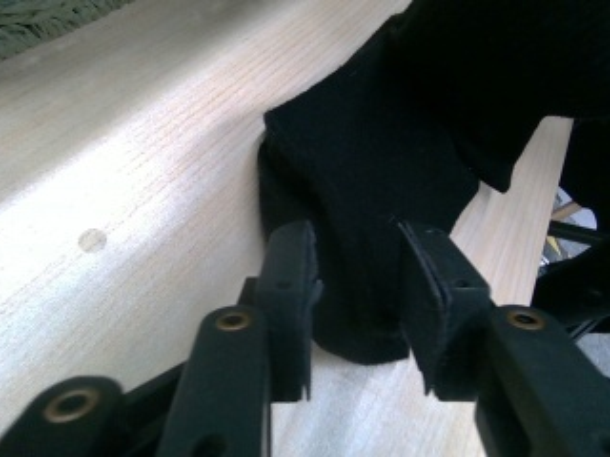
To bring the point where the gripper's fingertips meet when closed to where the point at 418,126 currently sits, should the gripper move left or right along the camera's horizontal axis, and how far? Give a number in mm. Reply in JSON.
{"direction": "right", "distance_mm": 34}

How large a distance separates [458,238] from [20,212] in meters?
0.157

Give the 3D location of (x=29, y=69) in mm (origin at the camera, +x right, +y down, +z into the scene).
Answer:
(-73, -42, 111)

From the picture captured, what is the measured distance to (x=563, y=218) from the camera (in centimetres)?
135.0

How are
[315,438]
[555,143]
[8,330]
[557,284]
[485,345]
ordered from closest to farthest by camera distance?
[485,345], [8,330], [315,438], [555,143], [557,284]

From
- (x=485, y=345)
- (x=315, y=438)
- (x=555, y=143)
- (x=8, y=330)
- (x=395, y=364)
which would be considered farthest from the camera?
(x=555, y=143)

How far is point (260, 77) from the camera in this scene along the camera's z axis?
0.151m

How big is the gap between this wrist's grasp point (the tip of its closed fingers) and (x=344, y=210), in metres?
0.014

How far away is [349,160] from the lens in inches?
5.34

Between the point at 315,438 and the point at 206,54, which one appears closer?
the point at 315,438

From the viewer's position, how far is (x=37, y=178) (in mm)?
104

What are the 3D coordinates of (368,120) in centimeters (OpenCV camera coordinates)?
(2.4, -4.1, 15.7)

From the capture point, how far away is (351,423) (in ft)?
0.413

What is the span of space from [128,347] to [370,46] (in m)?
0.152

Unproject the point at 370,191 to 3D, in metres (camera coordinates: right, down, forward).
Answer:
(0.021, -0.012, 0.132)

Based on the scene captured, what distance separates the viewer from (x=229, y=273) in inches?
4.79

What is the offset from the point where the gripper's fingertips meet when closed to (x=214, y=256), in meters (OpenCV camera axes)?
(-0.039, 0.001, 0.008)

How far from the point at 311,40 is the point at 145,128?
84mm

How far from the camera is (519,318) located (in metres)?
0.066

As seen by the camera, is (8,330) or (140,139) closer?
(8,330)

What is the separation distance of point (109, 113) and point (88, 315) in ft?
0.185

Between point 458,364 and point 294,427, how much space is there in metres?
0.065

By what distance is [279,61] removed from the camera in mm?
158

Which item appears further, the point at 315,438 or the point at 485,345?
the point at 315,438

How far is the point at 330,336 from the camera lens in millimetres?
109

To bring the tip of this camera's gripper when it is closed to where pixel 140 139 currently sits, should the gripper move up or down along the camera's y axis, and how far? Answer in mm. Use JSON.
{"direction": "up", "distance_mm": 33}

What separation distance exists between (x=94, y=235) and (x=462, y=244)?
0.466 feet
